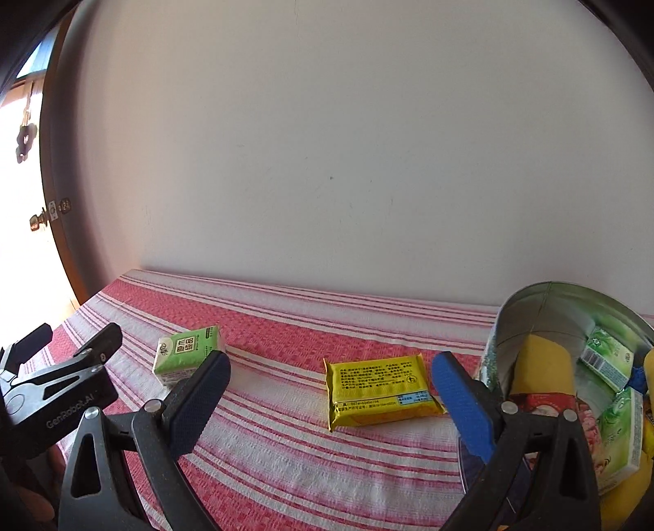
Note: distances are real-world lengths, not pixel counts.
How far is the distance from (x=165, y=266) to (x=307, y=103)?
39.5 centimetres

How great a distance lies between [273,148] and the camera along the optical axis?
25.8 centimetres

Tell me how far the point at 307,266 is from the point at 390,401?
0.679 feet

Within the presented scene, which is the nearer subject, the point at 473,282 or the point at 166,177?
the point at 473,282

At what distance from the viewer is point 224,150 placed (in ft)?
0.90

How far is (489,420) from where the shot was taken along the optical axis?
0.179 feet

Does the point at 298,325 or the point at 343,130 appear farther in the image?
the point at 298,325

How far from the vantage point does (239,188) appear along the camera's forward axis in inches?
11.65

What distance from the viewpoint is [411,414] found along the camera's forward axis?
0.519ft

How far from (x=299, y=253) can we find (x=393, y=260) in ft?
0.39

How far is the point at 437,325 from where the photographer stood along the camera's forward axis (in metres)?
0.25

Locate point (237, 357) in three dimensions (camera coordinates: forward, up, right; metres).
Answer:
(0.230, -0.076, -0.090)

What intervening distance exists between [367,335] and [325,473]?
0.474 feet

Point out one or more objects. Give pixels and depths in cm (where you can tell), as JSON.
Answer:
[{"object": "round metal tin", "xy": [544, 311], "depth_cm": 16.9}, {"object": "yellow flat packet", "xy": [378, 390]}]

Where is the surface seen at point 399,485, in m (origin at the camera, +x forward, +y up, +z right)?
(0.116, -0.130, 0.044)

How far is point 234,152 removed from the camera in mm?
272

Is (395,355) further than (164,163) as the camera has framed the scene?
No

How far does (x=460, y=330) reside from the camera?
24.2 centimetres
